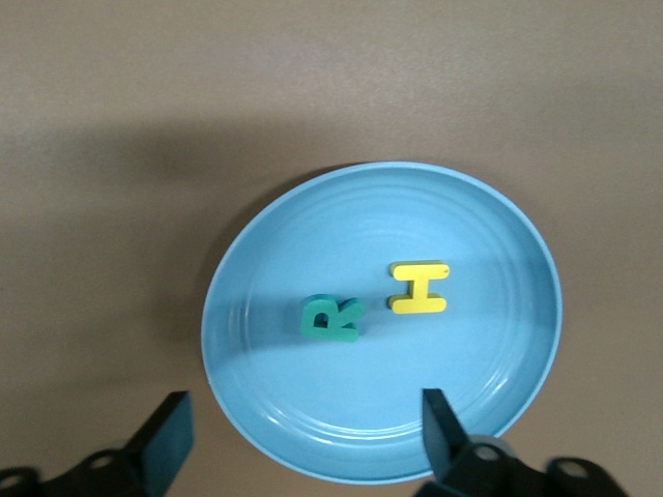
[request] From this vantage point, how far off is the blue plate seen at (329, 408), in mm?
[reply] 253 mm
[request] According to the camera on the gripper, do we move up or down to point at the blue plate?
[reply] down
[request] What lateral offset do the fingertips have to make up to be aligned with the blue plate, in mm?
[reply] right 9 mm
